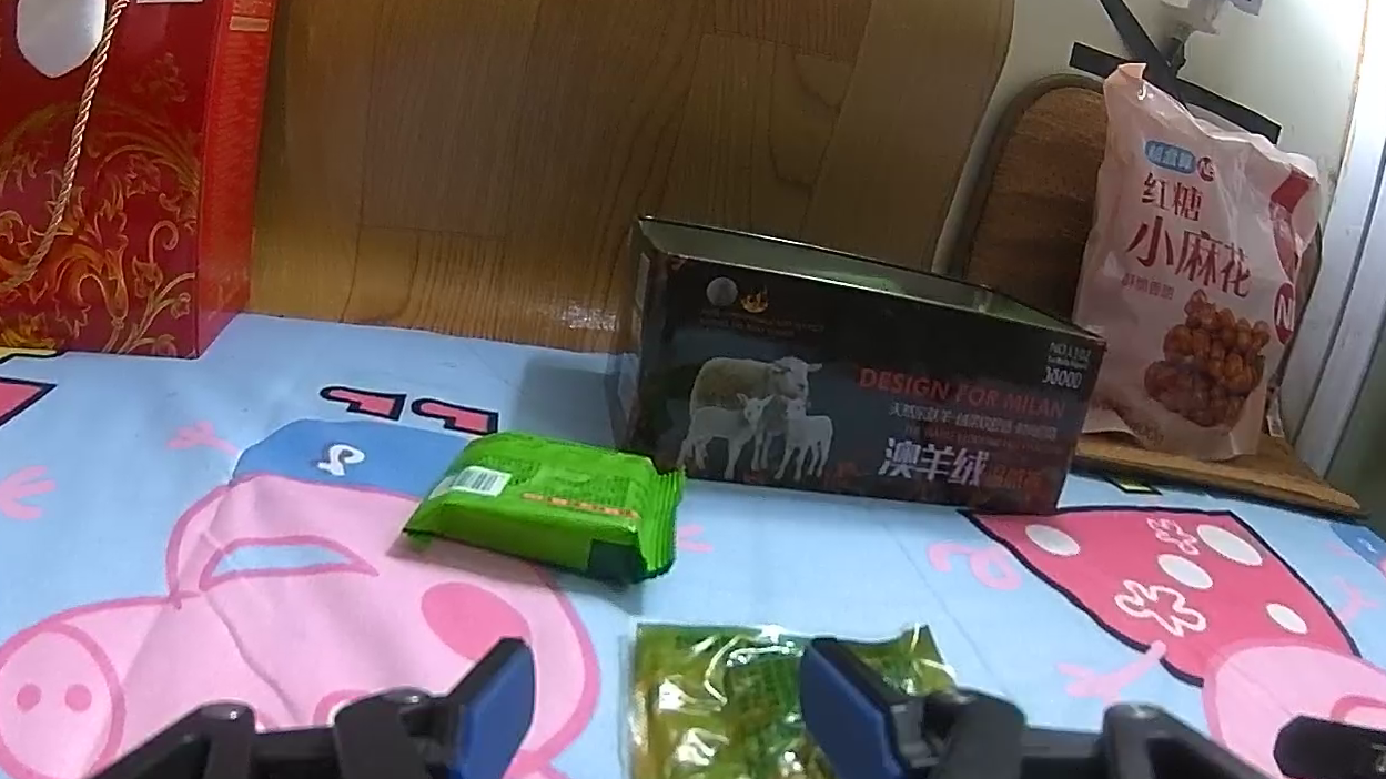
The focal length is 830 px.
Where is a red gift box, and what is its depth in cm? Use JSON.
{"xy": [82, 210], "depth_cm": 29.4}
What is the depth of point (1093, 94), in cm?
46.1
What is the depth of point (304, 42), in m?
0.381
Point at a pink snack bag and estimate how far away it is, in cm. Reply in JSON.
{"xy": [1204, 230], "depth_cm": 41.6}
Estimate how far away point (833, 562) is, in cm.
27.8
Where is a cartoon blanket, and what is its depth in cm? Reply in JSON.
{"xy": [27, 560], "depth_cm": 18.1}
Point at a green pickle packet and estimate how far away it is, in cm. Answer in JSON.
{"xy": [545, 499], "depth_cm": 24.1}
